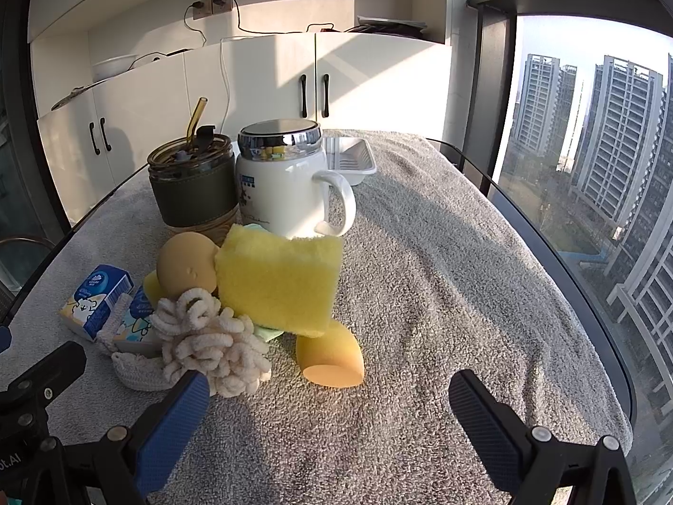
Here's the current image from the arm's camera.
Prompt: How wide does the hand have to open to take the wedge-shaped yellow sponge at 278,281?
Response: approx. 2.5 inches

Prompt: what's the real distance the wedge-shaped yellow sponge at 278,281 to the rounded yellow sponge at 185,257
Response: approx. 2.1 inches

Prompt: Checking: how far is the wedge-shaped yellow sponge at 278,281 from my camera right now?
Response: approx. 5.7 inches

